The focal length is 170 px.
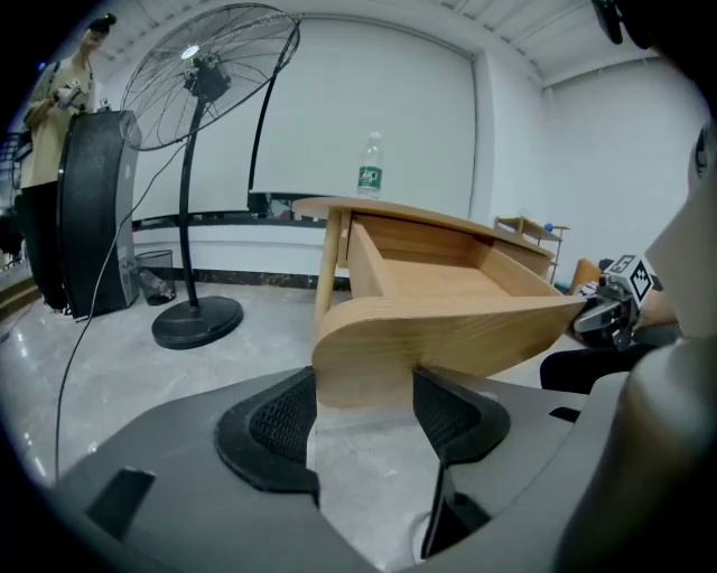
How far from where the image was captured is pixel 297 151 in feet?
3.105

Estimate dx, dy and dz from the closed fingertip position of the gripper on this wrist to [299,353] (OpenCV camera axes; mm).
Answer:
(-228, 181, 431)

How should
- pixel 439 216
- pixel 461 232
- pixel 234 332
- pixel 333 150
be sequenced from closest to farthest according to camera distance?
pixel 439 216
pixel 461 232
pixel 234 332
pixel 333 150

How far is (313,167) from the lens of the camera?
3.293ft

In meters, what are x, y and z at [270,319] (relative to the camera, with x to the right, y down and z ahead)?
(-0.420, 0.155, 0.703)

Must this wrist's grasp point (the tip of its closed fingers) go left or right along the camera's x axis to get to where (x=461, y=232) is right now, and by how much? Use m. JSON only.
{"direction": "right", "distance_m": 0.239}

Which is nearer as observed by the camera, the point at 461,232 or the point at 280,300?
the point at 461,232

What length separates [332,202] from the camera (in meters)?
0.267

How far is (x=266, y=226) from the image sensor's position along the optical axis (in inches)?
42.92

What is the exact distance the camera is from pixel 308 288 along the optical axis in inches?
43.52

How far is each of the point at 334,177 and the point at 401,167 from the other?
0.500 meters

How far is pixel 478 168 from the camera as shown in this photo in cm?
112.1

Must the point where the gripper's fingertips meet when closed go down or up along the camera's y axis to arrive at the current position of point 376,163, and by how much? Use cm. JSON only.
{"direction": "up", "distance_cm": 37.1}

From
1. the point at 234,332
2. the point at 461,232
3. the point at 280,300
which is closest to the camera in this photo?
the point at 461,232

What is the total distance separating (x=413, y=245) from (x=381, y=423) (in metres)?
0.446

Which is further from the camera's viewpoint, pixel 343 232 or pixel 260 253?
pixel 260 253

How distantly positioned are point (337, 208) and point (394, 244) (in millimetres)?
151

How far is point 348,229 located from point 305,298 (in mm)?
745

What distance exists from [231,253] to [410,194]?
1.330m

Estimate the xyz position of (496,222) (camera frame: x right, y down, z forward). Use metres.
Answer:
(1.058, -0.504, 1.099)

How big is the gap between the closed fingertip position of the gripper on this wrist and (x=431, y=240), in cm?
35.6

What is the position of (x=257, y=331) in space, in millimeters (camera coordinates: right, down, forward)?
(-427, 187, 603)

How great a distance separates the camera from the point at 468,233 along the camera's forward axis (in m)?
0.389

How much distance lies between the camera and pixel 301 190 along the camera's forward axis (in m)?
1.045

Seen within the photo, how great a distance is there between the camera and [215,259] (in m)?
0.925

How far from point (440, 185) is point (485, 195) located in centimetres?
38.7
